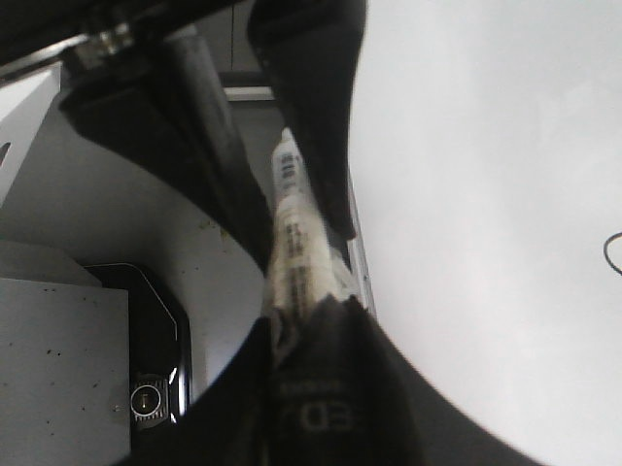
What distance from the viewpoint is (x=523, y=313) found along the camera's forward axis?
312mm

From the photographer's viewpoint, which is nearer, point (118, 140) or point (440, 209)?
point (118, 140)

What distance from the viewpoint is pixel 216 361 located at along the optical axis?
1.038 meters

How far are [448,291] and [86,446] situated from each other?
555 millimetres

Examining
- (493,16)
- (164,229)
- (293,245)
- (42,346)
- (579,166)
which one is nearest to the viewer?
(293,245)

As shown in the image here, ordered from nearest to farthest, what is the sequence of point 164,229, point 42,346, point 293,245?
point 293,245
point 42,346
point 164,229

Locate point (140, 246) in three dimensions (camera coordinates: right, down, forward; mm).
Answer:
(-380, 55, 1090)

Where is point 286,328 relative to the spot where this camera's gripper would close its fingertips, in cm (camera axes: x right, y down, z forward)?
(-0.8, -0.9, -1.3)

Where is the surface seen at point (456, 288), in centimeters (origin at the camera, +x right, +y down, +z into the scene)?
(10.8, 4.9, 34.9)

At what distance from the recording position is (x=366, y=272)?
41.8cm

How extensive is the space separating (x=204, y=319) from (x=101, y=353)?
1.138 ft

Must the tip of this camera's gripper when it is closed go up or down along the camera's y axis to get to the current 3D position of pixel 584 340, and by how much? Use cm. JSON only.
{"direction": "down", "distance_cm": 3.8}

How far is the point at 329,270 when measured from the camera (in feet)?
0.402

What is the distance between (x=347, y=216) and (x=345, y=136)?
0.099ft

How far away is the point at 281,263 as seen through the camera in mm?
124

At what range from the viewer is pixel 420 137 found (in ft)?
1.275

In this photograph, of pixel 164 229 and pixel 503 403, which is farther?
pixel 164 229

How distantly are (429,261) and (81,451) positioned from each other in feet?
1.777

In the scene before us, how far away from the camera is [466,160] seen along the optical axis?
35.7cm

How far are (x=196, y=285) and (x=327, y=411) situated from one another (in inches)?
41.28

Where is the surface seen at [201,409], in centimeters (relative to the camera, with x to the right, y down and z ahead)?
(-1.7, 2.9, 7.5)

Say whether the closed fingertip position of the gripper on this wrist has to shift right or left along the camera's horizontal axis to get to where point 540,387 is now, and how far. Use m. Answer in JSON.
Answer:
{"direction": "right", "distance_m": 0.141}

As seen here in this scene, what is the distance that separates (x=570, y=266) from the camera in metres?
0.296

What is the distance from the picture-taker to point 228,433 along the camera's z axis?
0.223 feet

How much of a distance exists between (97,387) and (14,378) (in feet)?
0.624

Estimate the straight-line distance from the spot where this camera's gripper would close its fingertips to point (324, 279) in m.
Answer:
0.018

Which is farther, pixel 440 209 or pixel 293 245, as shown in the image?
pixel 440 209
